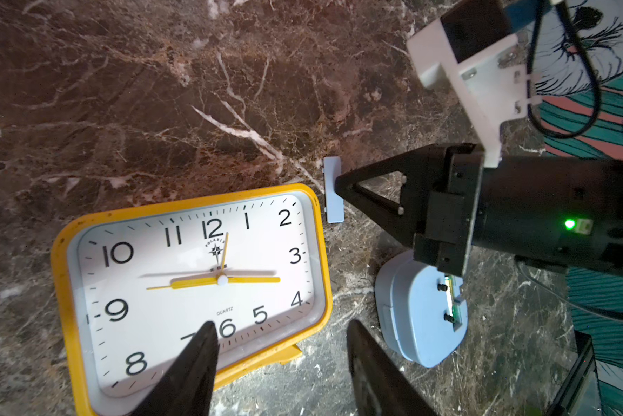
The remaining forward travel before the fingers are even with the yellow clock near <197, 287> is 4.1 centimeters.
Moving straight along its axis, the tool tip reaches the level of the small light blue cover plate near <330, 193> after 14.0 centimeters.
The distance from the fingertips to the light blue alarm near <419, 315> is 18.0 centimeters.
The separation between the fingertips and the green battery near <451, 301> measures 22.8 centimeters.
